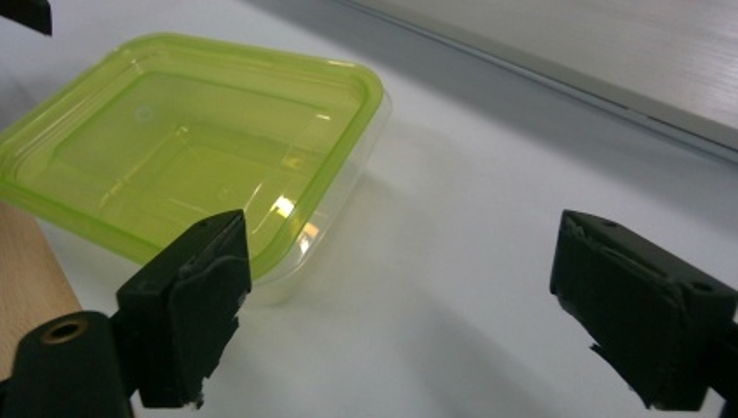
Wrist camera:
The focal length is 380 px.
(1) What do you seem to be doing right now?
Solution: Reaching toward a plastic container
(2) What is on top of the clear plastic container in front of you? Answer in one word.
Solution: Lid
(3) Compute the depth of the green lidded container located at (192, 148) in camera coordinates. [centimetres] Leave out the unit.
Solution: 21.3
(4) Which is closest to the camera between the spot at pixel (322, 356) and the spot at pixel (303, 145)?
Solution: spot at pixel (322, 356)
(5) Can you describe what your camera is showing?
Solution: A clear plastic container with a translucent green lid sits on a white surface, with two black gripper fingers in the foreground.
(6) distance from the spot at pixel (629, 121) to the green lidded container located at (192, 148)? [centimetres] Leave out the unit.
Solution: 23.4
